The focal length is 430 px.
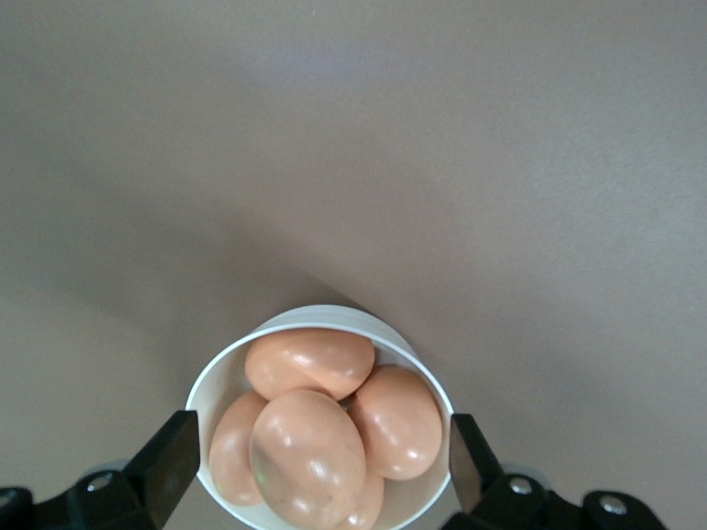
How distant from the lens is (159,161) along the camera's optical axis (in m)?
0.192

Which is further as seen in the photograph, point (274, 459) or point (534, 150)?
point (534, 150)

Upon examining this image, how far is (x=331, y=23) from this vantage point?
0.173m

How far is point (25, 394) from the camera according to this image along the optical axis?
23.4cm

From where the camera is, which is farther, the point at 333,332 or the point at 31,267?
the point at 31,267

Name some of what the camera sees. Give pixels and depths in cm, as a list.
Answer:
- topmost egg (307, 455): 15.8 cm
- bowl (333, 322): 17.8 cm

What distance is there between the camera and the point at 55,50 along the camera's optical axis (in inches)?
7.03

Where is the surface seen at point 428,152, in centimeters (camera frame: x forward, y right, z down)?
(18.8, 3.2, -5.0)

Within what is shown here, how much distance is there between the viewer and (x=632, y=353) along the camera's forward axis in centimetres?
21.5

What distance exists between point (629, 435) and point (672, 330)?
0.064 m

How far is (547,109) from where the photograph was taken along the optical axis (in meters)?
0.180

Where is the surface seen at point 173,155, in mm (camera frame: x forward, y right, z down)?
(191, -82, -50)

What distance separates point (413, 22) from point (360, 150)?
2.16 inches

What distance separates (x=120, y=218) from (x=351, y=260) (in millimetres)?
111

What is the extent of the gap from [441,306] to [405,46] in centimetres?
11.7

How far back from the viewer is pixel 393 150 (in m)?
0.188

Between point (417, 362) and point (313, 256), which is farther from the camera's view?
point (313, 256)

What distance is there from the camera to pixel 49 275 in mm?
211
